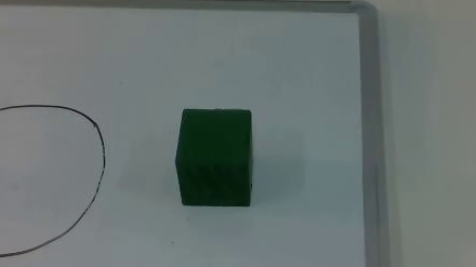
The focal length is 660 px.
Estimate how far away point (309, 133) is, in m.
0.517
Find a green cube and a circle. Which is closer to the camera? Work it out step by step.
Green cube: at (215, 136), depth ≈ 44.6 cm
Circle: at (11, 178), depth ≈ 49.8 cm
Compare the depths: 44.6 < 49.8
Closer to the camera: green cube
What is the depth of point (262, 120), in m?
0.528
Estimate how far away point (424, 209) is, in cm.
46.9
